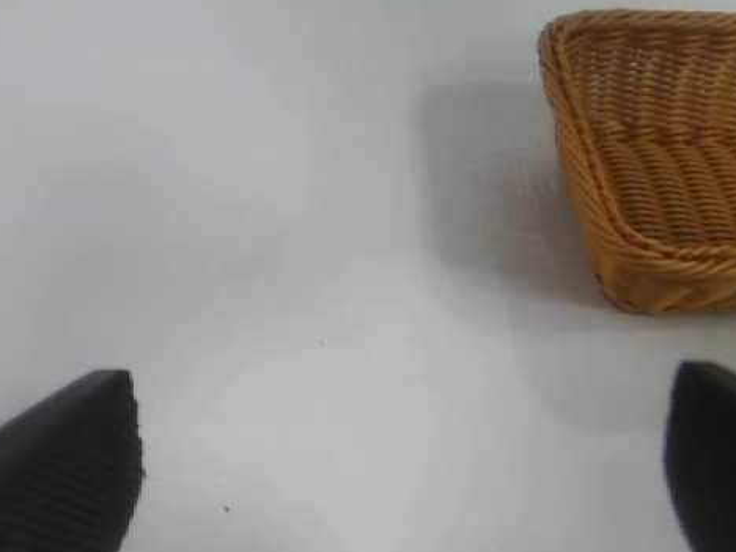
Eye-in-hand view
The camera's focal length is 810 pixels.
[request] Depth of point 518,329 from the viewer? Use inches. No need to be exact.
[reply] The depth is 17 inches.
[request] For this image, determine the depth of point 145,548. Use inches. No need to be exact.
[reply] I'd estimate 14 inches.
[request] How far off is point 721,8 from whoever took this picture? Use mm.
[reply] 638 millimeters, roughly.
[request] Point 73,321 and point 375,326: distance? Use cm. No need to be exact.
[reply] roughly 15 centimeters
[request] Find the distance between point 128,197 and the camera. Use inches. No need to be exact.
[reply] 19 inches.
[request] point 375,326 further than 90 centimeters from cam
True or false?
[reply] false
